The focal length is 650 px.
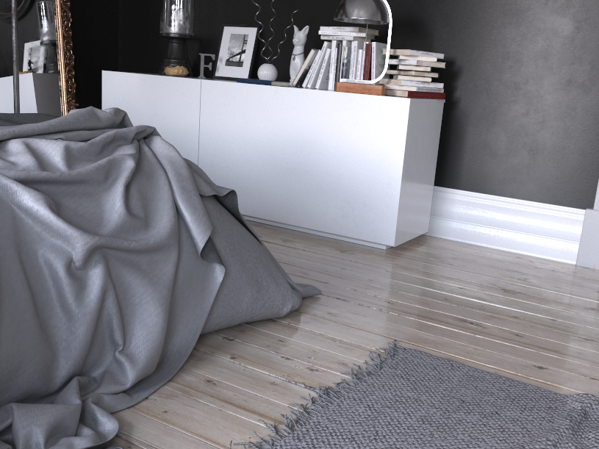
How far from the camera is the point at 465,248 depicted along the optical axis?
4.00 m

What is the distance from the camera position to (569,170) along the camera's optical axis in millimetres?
3793

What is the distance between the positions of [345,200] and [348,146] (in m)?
0.32

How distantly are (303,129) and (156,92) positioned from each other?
1202 mm

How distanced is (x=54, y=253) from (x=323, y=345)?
3.37 feet

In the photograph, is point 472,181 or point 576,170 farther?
point 472,181

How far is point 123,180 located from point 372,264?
1.73 m

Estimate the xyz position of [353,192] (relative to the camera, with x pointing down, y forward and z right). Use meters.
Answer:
(-0.19, 3.82, 0.32)

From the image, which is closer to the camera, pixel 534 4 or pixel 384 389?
pixel 384 389

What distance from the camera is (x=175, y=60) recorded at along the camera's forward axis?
192 inches

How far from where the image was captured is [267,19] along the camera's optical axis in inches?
186

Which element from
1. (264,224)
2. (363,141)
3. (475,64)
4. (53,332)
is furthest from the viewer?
(264,224)

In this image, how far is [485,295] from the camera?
123 inches

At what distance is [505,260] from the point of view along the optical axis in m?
3.80

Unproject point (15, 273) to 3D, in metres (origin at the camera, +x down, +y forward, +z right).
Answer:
(0.13, 1.76, -0.76)

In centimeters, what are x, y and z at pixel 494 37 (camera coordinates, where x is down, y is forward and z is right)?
(-112, 390, 117)

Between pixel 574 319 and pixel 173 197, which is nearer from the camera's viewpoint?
pixel 173 197

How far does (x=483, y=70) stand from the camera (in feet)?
13.0

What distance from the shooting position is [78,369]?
74.1 inches

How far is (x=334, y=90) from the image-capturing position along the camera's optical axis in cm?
406

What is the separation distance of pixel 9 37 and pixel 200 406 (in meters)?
3.62

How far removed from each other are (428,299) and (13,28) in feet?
9.61

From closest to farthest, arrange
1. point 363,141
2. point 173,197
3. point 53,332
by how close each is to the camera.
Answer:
point 53,332
point 173,197
point 363,141
